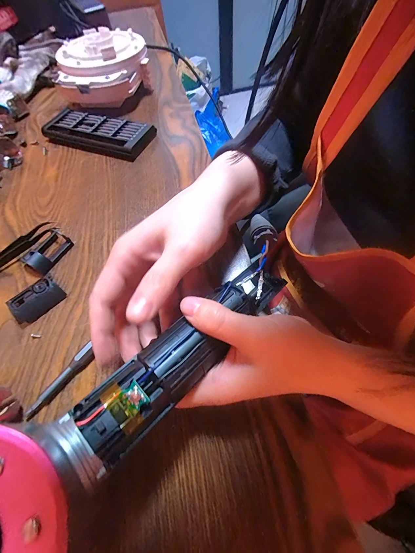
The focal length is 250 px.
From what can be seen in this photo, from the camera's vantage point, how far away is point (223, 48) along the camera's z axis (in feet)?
4.763

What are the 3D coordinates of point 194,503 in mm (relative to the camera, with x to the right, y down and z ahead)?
(-8, 141, 155)

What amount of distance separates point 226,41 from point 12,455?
1965 millimetres

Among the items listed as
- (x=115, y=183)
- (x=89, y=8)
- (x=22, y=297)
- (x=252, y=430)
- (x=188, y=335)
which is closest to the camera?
(x=188, y=335)

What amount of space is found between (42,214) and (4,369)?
17.7cm

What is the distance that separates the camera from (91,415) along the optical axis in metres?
0.118

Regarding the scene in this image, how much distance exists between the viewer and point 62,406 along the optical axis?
0.614ft

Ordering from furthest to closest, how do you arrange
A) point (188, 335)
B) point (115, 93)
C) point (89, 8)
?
point (89, 8)
point (115, 93)
point (188, 335)

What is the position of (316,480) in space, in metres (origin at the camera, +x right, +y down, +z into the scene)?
(0.067, 0.125, 0.153)

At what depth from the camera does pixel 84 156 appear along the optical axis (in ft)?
1.142

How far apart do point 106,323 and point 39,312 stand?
0.113m

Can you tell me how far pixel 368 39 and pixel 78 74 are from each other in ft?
1.289

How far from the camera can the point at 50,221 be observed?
0.285m

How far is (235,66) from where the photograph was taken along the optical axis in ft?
5.191

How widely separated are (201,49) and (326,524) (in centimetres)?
184.3

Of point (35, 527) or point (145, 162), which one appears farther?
point (145, 162)

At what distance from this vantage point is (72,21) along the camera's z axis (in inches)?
20.52

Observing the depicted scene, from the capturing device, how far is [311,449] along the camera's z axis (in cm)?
16.1

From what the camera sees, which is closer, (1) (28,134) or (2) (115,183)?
(2) (115,183)

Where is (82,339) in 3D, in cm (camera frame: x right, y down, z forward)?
(-10.7, 5.4, 21.3)

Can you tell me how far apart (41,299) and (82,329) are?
0.158ft

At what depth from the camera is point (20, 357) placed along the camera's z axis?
0.207m

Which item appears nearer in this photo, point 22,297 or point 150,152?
point 22,297
